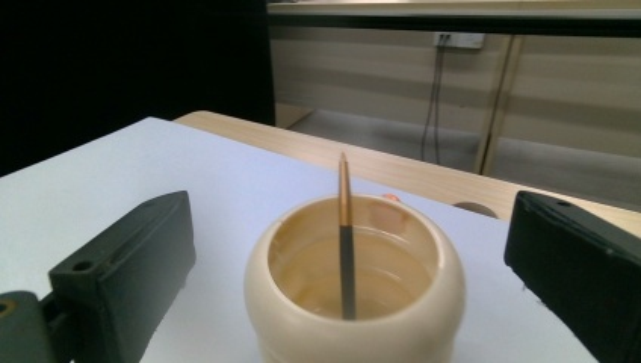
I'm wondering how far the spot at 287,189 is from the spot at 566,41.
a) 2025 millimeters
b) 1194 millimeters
b
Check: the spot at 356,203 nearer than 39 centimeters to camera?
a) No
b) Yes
b
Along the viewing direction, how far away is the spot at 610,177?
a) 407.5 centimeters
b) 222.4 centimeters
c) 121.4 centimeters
c
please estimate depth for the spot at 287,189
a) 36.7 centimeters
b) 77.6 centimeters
a
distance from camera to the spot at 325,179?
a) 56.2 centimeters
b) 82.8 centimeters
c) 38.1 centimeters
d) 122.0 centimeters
c
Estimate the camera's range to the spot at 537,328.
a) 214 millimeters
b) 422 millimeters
a
